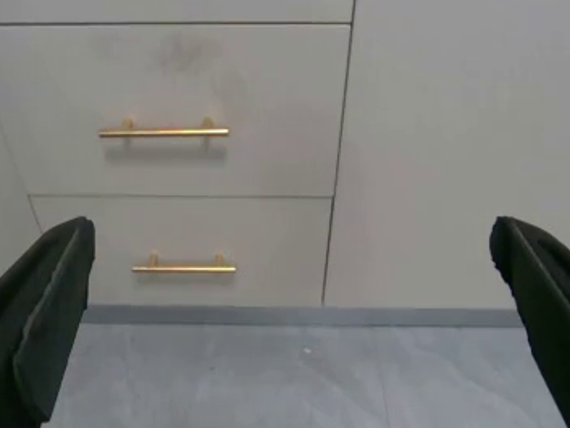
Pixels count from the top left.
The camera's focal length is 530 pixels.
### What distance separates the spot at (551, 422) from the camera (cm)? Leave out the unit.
79

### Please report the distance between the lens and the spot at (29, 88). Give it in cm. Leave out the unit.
61

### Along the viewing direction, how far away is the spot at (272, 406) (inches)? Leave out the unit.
31

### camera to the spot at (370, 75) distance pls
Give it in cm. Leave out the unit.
62

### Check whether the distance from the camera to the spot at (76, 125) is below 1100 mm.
yes

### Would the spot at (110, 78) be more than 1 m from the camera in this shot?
no

